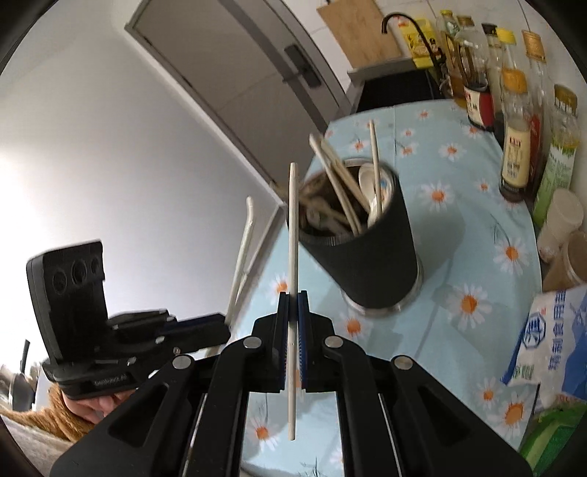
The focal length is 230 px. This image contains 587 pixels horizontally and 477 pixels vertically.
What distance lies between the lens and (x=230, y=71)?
3.345 ft

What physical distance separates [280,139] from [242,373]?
1.550 metres

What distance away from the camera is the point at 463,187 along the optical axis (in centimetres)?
28.4

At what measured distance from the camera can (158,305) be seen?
117.6 cm

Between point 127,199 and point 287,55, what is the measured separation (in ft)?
3.862

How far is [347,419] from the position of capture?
0.048 meters

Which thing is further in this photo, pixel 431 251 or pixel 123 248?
pixel 123 248

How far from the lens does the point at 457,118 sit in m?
0.365

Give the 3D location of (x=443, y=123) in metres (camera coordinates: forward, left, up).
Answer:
(0.384, -0.360, 0.285)

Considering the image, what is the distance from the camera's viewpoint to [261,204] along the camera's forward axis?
6.121 feet

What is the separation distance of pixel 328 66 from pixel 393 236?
111.9cm

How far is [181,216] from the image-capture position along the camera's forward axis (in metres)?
1.320

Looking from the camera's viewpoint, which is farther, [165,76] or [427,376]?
[165,76]

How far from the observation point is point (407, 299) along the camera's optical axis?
0.250m

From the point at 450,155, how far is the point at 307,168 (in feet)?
4.317

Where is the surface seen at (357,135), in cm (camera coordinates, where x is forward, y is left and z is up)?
(53.2, -17.7, 28.7)

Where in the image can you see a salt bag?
(550, 337)

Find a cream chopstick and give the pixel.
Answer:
(292, 235)

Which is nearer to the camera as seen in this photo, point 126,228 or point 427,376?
point 427,376
